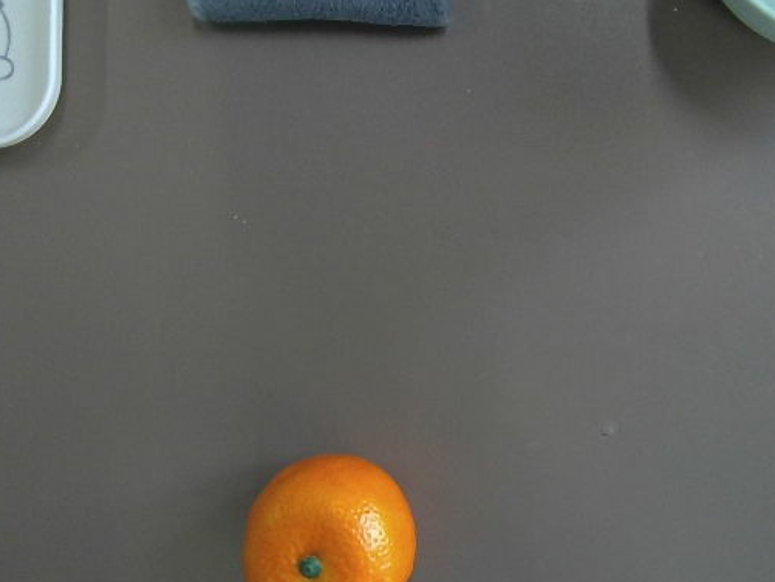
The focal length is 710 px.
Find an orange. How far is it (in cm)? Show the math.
Pixel: (328, 554)
Edges: (245, 545), (415, 545)
Apparent span = 415 - 245 = 170 px
Physical span: about 7.0 cm
Distance from the camera = focal length * physical span / apparent span = 710 * 7.0 / 170 = 29.2 cm
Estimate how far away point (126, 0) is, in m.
0.351
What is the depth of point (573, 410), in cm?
33.2
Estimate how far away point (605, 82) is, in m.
0.334
